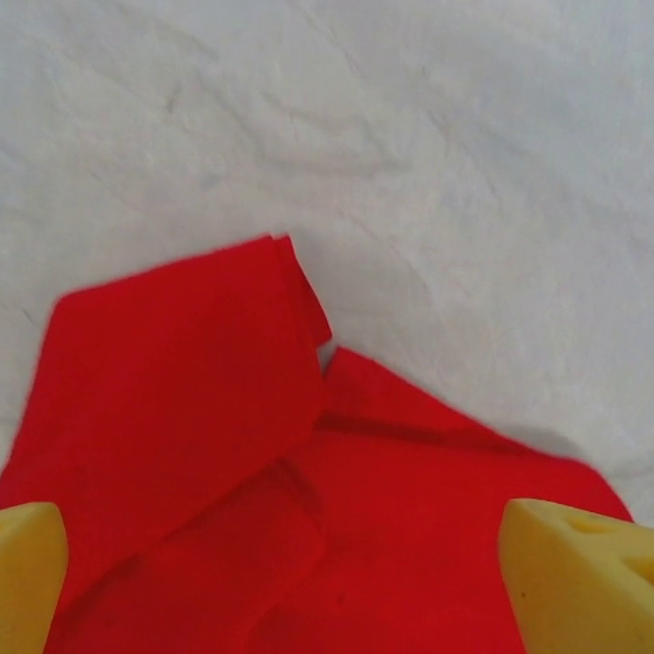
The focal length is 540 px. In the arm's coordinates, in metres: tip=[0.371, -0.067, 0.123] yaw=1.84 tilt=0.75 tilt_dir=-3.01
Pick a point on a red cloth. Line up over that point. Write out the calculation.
Red cloth: pixel (255, 503)
Where the gripper would land: (246, 511)
Offset right in the picture ≈ 0.004 m
Offset up in the picture ≈ 0.002 m
Picture right, in the arm's axes = (cos(yaw), sin(yaw)) = (cos(1.84), sin(1.84)) = (-0.266, 0.964)
Picture up, in the arm's axes = (-sin(yaw), cos(yaw)) = (-0.964, -0.266)
Move = offset right * picture right + offset up * picture up = 0.004 * (-0.266, 0.964) + 0.002 * (-0.964, -0.266) = (-0.003, 0.003) m
Target = tip + move = (0.371, -0.067) + (-0.003, 0.003) = (0.368, -0.064) m
Distance to move = sqrt((-0.003)^2 + 0.003^2) = 0.004 m
Lined up to begin with (within 0.02 m)? 0.004 < 0.02, so yes
